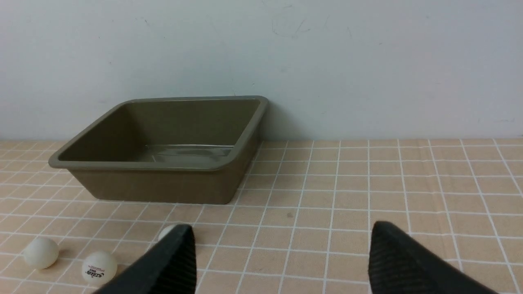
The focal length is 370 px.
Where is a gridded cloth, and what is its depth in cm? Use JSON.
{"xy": [280, 239], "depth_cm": 48.1}
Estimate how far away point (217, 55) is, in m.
0.64
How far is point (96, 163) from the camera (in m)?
0.53
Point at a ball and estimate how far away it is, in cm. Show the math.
Position in the image: (41, 251)
Edge pixels: (30, 242), (52, 264)
Span in pixels = √((52 − 30)² + (264 − 242)²) = 31 px
Actual span ≈ 4.1 cm
Distance = focal length × actual span / span in pixels = 370 × 4.1 / 31 = 48.9 cm
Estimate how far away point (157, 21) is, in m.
0.63
